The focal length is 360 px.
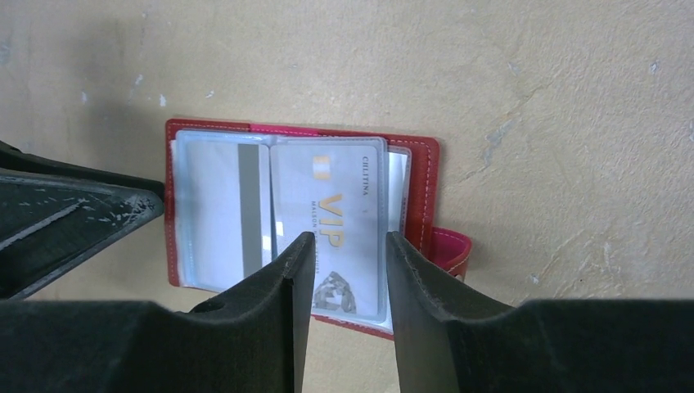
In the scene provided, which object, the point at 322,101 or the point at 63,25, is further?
the point at 63,25

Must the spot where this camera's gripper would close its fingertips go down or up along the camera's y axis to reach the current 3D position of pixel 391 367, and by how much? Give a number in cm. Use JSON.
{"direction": "down", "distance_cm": 7.5}

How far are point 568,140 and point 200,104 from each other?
0.609 ft

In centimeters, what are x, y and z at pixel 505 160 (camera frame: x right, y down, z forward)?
(6.4, -1.8, 14.9)

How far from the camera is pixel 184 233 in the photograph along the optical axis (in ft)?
0.70

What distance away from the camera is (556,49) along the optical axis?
134mm

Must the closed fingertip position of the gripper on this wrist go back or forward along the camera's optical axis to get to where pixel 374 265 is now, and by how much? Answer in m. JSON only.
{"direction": "forward", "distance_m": 0.024}

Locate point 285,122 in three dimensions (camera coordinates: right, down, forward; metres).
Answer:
(-0.035, -0.041, 0.184)

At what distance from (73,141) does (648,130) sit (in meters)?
0.33

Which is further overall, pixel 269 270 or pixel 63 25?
pixel 63 25

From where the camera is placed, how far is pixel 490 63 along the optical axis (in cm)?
14.3

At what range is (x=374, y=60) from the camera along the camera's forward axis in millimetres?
160

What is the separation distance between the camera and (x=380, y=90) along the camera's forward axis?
16.2 cm

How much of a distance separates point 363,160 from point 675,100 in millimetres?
118

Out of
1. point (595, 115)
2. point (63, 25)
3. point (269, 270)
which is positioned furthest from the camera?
point (63, 25)

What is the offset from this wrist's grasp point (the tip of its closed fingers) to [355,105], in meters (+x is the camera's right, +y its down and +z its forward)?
(0.002, -0.061, 0.018)

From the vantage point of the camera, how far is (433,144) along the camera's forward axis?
0.16 meters

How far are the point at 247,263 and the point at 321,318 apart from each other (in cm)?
5.2

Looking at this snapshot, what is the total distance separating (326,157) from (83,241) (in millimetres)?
124

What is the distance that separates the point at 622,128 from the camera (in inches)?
5.20

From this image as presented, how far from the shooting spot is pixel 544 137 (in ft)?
0.47

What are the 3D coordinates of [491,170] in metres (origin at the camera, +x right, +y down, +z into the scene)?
(0.059, -0.014, 0.152)

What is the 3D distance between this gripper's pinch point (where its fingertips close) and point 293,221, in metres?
0.04

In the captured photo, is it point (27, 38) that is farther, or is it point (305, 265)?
point (27, 38)

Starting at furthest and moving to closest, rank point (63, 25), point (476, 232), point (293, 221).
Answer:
point (63, 25) > point (293, 221) > point (476, 232)

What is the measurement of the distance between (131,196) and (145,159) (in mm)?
61

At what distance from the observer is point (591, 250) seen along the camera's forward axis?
145mm
